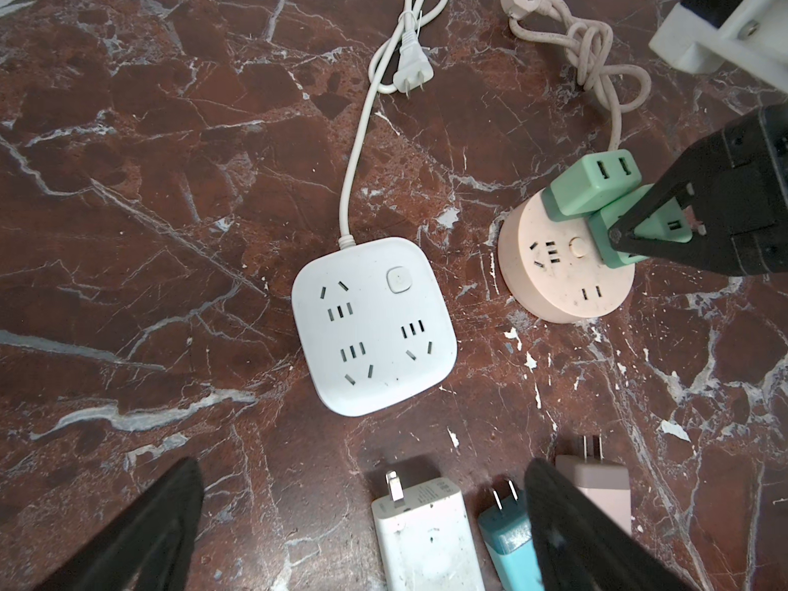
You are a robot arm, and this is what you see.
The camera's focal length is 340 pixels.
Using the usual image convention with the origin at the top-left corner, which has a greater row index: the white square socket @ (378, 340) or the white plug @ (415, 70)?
the white square socket
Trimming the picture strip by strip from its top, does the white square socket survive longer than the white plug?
yes
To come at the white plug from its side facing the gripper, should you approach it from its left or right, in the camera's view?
left
